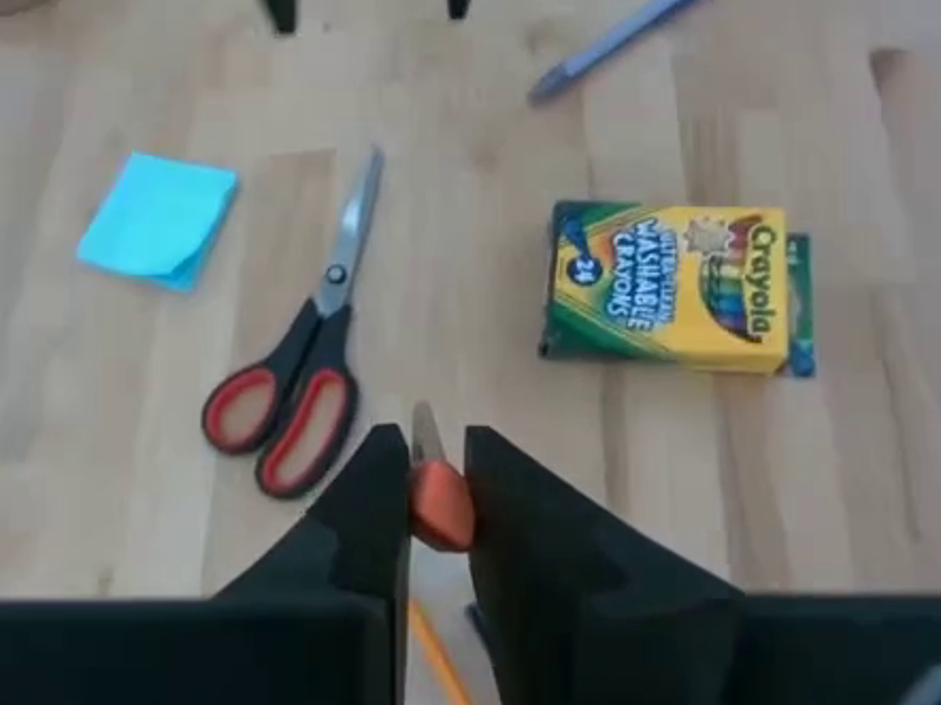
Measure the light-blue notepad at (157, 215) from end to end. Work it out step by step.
Real size ≈ 7.4 cm
Opposite edges: (133, 275), (179, 162)
Size in pixels = √((179 − 133)² + (275 − 162)²) = 122 px
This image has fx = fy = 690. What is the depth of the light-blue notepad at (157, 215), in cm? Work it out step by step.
Distance from the camera = focal length × real size ÷ size in pixels = 690 × 7.4 ÷ 122 = 41.9 cm
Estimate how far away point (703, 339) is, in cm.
29.0
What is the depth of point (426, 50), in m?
0.410
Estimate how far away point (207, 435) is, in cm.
34.2
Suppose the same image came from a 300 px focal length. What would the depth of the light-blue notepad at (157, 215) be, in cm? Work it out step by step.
Distance from the camera = focal length × real size ÷ size in pixels = 300 × 7.4 ÷ 122 = 18.2 cm
